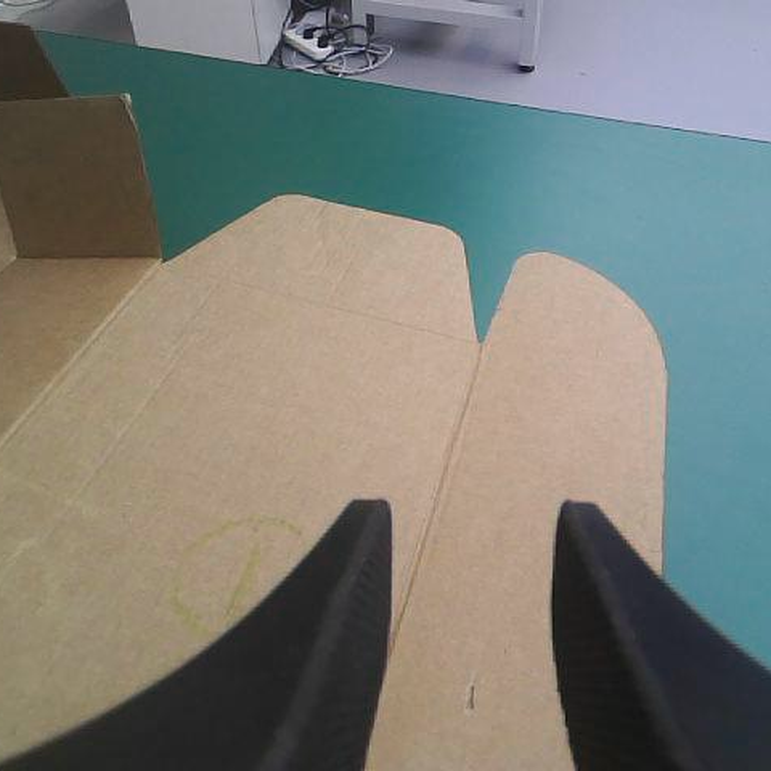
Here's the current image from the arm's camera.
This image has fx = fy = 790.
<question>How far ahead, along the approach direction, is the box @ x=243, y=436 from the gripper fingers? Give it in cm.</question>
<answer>18.0 cm</answer>
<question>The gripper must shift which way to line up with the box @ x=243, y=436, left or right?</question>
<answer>Left</answer>
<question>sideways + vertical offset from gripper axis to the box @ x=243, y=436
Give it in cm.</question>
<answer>9.0 cm to the left, 7.1 cm down</answer>
